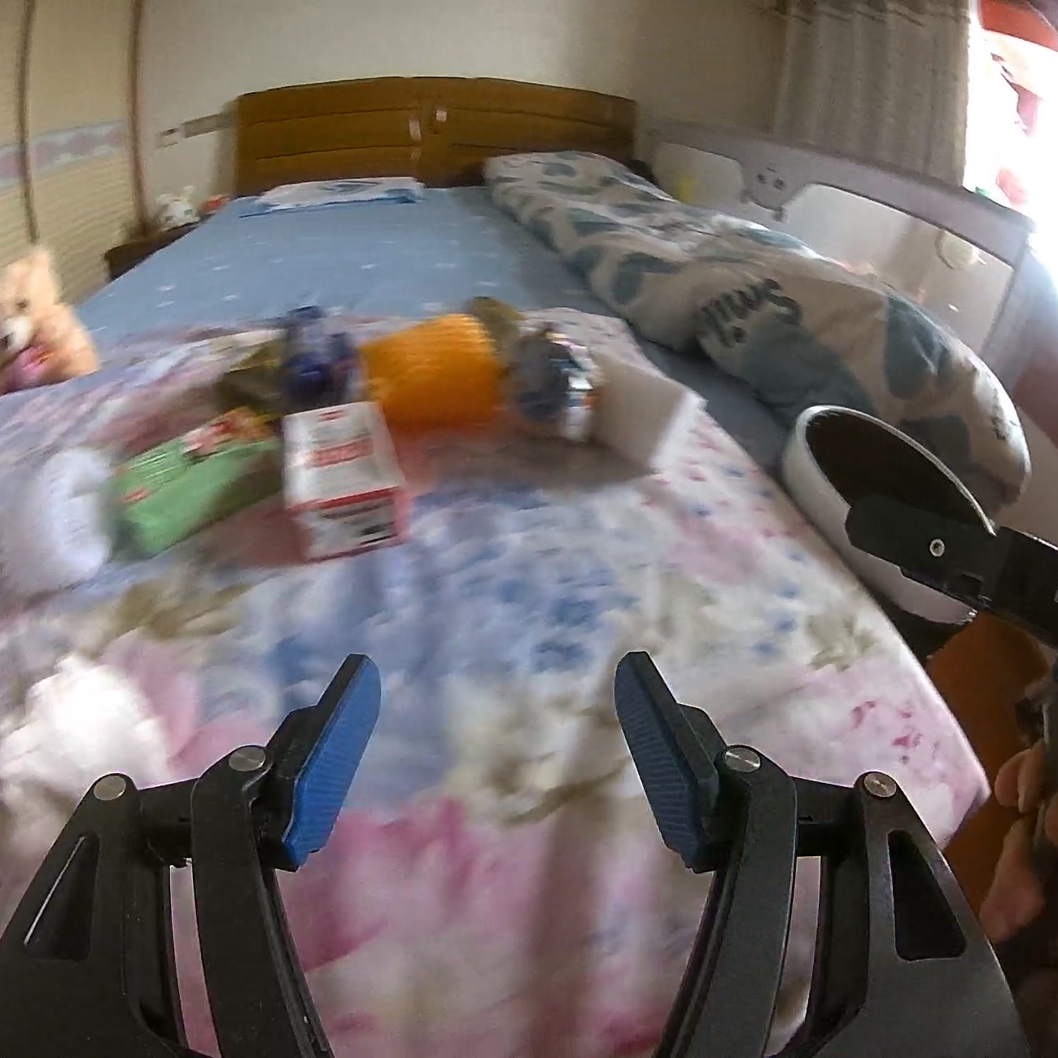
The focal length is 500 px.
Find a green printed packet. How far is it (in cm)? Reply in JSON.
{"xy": [192, 489], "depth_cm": 21.6}
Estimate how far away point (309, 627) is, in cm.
19.2
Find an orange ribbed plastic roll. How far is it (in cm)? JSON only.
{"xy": [432, 371], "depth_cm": 26.8}
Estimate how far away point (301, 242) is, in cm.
101.9
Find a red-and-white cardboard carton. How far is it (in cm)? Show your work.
Pixel: (343, 481)
Endpoints: (284, 492), (400, 468)
Size in pixels = √((400 - 284)² + (492 - 468)²) = 118 px
True size ≈ 5.2 cm
Distance from the camera = focal length × true size / size in pixels = 500 × 5.2 / 118 = 22.0 cm
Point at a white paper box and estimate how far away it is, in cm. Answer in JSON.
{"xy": [648, 408], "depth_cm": 25.8}
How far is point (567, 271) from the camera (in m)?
0.895
